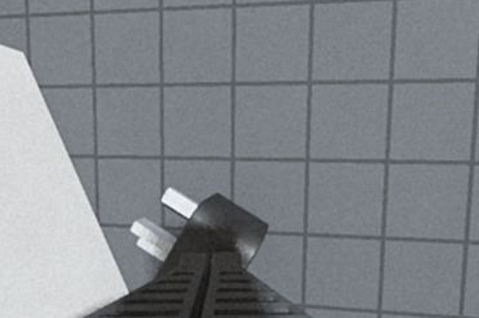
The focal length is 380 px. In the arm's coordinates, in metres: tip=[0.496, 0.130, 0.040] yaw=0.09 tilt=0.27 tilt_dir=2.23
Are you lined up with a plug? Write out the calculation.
Plug: at (202, 231)
Going straight down, the gripper lands at: (218, 257)
Error right in the image ≈ -0.005 m
Error up in the image ≈ 0.010 m
Image right, in the arm's axes = (cos(yaw), sin(yaw)) = (cos(0.09), sin(0.09)) = (0.996, 0.090)
Image up, in the arm's axes = (-sin(yaw), cos(yaw)) = (-0.090, 0.996)
Move = error right · image right + error up · image up = -0.005 · (0.996, 0.090) + 0.010 · (-0.090, 0.996) = (-0.006, 0.010) m
New position = tip + move = (0.496, 0.130) + (-0.006, 0.010) = (0.490, 0.140) m
Length of the move = √((-0.006)² + 0.010²) = 0.012 m
Lined up (within 0.02 m)? 0.012 < 0.02, so yes
